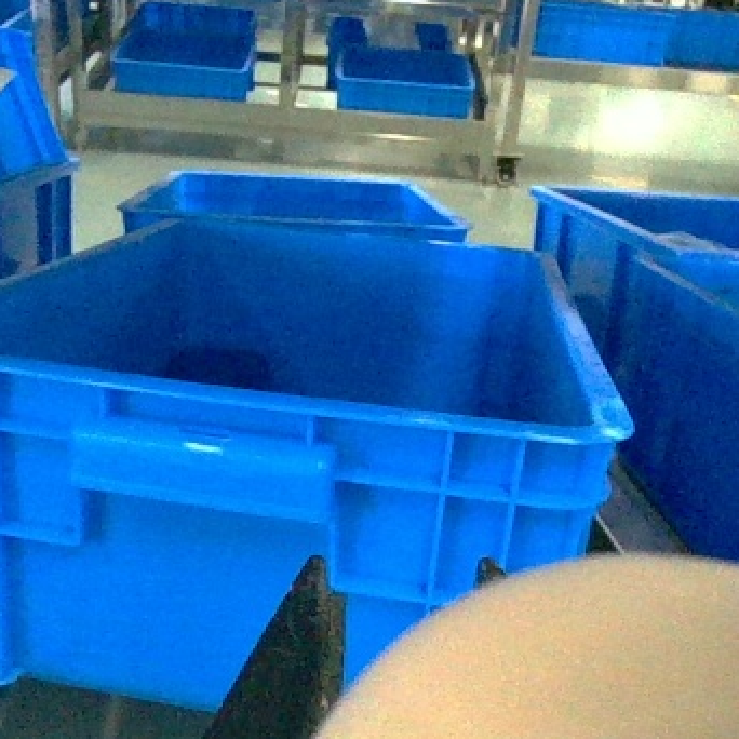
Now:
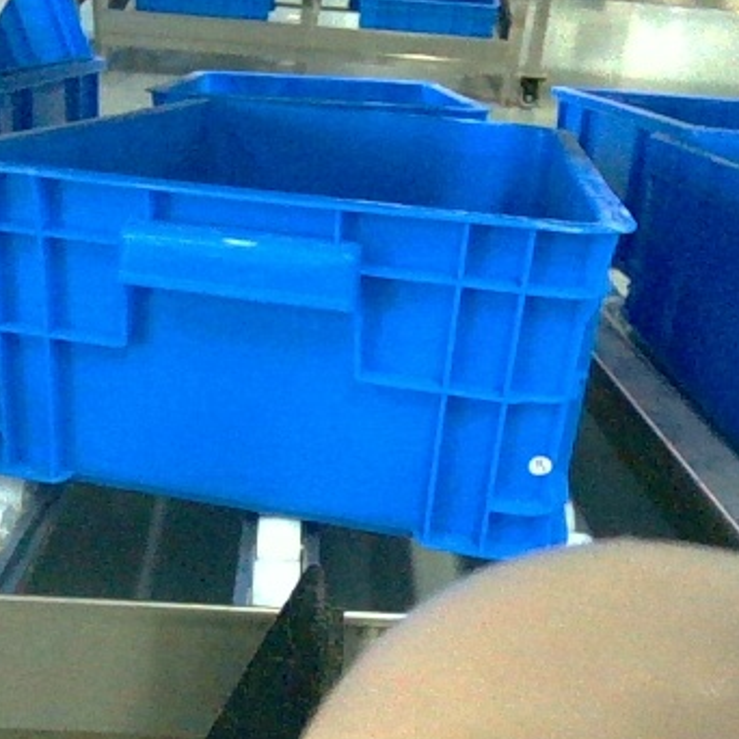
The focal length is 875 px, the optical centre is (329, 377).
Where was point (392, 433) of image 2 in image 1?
[371, 640]
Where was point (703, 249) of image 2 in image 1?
[693, 386]
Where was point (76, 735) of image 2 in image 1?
out of view
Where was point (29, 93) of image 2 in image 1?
out of view
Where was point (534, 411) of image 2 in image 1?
hidden
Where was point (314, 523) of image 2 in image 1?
hidden
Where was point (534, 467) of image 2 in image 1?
hidden
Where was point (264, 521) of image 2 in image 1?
hidden
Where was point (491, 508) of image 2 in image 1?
hidden
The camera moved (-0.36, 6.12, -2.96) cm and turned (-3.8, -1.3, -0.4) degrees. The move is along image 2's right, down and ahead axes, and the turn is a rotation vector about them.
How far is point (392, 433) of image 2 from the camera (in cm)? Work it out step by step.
In image 1: (371, 640)
Lens distortion: small
Corrected for the turn = (371, 640) rotated by (3.8, 1.3, 0.4) degrees = (388, 579)
Parallax in y = 579 - 433 = 146 px
Pixels from centre = 579 - 377 = 202 px
Depth = (focal length × move down - pixels from centre × move ahead) / parallax = (875 × 6.12 - 202 × (-2.96)) / 146 = (5355 - (-597.92)) / 146 = 5952.92 / 146 = 40.8 cm
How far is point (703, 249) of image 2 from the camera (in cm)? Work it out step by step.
In image 1: (693, 386)
Lens distortion: small
Corrected for the turn = (693, 386) rotated by (3.8, 1.3, 0.4) degrees = (717, 330)
Parallax in y = 330 - 249 = 81 px
Pixels from centre = 330 - 377 = -47 px
Depth = (focal length × move down - pixels from centre × move ahead) / parallax = (875 × 6.12 - (-47) × (-2.96)) / 81 = (5355 - 139.12) / 81 = 5215.88 / 81 = 64.4 cm
